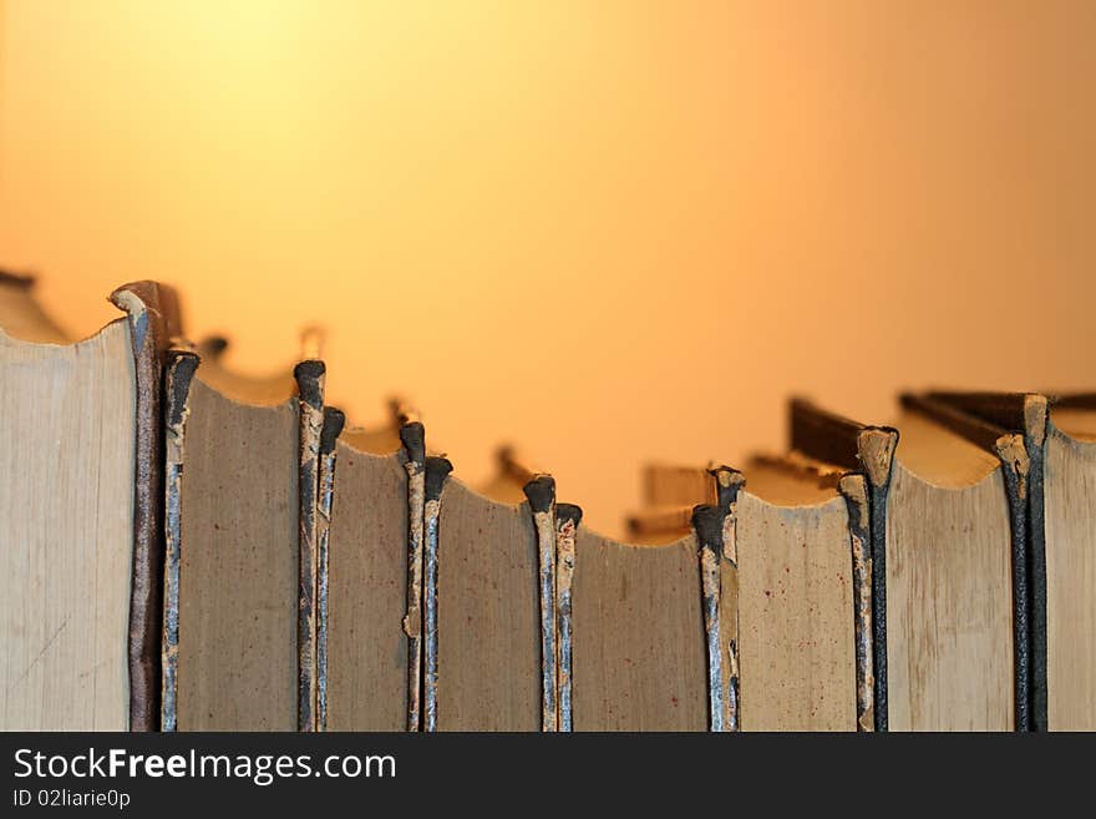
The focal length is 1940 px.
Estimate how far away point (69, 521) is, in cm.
49.5
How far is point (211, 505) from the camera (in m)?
0.502
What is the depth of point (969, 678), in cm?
51.6
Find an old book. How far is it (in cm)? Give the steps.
Pixel: (240, 552)
Opposite edges: (240, 728), (244, 380)
Size in pixels = √((244 − 240)² + (728 − 380)²) = 348 px
True size ≈ 9.0 cm
Depth = focal length × true size ÷ size in pixels = 1940 × 9.0 ÷ 348 = 50.2 cm
